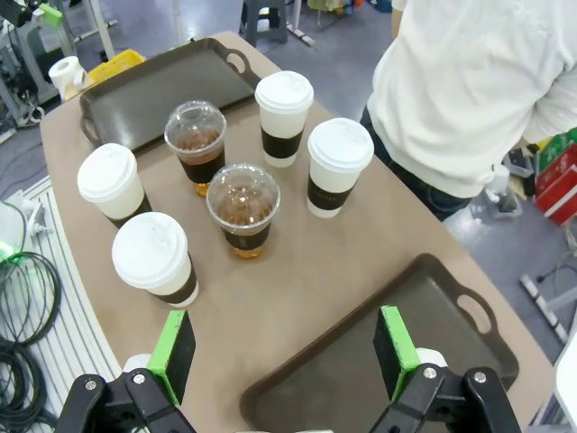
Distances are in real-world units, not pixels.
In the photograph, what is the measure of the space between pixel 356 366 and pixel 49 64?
279.5 centimetres

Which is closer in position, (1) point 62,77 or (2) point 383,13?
(1) point 62,77

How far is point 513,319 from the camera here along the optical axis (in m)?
0.490

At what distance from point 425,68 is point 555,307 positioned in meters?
1.724

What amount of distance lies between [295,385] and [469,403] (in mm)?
392

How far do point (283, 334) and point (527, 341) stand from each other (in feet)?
1.518

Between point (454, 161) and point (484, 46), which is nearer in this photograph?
point (484, 46)

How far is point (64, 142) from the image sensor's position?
0.601 meters

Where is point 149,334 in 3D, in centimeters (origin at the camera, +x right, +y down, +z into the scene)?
(-21.1, 16.4, 44.5)

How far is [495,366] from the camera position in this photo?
1.470 feet

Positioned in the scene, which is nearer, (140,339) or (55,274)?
(140,339)

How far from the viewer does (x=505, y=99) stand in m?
0.426

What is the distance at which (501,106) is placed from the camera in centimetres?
43.8

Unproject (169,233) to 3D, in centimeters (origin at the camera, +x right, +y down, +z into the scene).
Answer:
(-13.1, 0.8, 34.1)

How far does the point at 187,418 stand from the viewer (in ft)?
1.291

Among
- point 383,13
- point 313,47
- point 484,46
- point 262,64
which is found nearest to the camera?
point 484,46

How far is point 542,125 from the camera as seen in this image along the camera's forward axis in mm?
463

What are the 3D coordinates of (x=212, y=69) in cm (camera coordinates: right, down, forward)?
(-18.8, -38.3, 72.6)

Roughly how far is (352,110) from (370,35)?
1.119 meters

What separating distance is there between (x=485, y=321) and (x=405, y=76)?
0.463 meters

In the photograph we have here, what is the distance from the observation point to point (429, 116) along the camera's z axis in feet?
1.737

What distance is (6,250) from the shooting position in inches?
22.60

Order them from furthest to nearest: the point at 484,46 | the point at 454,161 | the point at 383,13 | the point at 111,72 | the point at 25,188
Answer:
the point at 383,13
the point at 111,72
the point at 25,188
the point at 454,161
the point at 484,46
